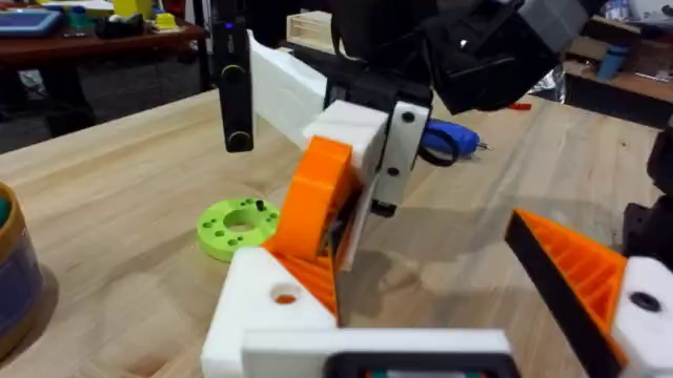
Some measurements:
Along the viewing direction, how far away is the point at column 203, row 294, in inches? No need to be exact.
13 in
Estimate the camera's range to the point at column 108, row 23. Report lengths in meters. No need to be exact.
1.28 m
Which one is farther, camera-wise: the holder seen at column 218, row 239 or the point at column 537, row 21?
the holder seen at column 218, row 239
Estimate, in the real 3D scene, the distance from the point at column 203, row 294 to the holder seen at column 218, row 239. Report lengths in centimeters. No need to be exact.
5 cm
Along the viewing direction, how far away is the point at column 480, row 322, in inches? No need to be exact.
14 in
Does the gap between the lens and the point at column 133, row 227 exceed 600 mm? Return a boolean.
false
